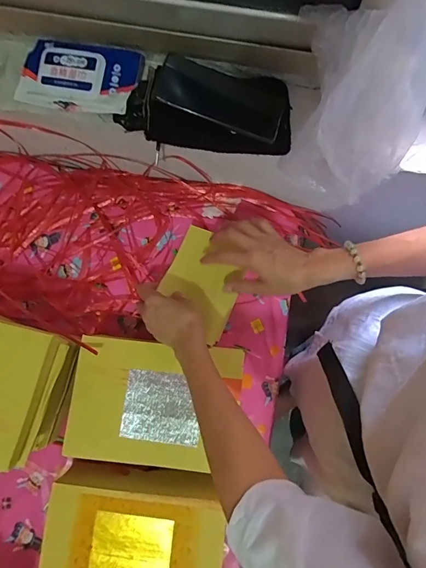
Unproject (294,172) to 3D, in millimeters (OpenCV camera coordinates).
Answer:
(122, -167, 554)

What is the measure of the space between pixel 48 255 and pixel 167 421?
0.346 m

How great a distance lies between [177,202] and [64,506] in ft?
1.552

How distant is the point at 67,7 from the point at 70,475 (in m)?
0.618

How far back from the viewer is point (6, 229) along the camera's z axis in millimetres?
630

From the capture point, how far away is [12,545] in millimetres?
545

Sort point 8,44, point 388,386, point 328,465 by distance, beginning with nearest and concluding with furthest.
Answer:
point 388,386 → point 328,465 → point 8,44

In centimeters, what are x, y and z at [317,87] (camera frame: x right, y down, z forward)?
(14.8, -27.6, 52.1)

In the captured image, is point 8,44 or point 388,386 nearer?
point 388,386

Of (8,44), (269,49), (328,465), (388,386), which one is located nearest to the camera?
(388,386)

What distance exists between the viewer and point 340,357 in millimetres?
462

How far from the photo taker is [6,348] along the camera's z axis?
1.455 ft

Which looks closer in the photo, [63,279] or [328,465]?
[328,465]

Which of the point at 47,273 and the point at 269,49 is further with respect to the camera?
the point at 47,273

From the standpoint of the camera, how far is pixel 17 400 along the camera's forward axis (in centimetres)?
43.3

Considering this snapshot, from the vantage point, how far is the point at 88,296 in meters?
0.602

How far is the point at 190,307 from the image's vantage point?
19.50 inches

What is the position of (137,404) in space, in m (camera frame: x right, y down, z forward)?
(-0.102, 0.163, 0.502)

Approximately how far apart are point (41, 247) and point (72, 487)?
37.7cm

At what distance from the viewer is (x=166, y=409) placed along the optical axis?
0.503 meters

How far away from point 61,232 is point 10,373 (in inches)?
10.98

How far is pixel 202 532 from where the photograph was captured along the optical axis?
477 mm

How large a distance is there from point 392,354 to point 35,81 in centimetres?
57.3
